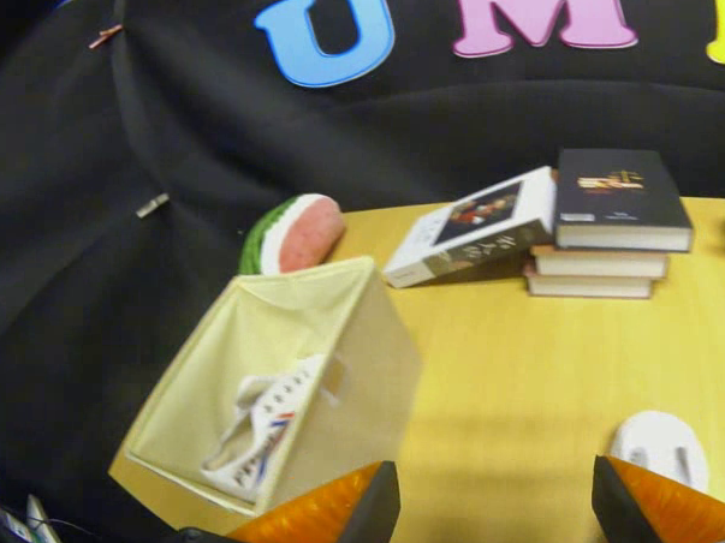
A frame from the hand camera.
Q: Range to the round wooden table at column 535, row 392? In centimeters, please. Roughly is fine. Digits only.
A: 36
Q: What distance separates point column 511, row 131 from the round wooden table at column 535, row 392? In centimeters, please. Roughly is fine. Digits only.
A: 59
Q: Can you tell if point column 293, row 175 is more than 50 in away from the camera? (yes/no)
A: No
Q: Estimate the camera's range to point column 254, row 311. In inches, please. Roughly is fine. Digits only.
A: 18
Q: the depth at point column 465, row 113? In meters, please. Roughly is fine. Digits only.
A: 0.71
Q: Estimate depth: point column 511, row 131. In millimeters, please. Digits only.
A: 701
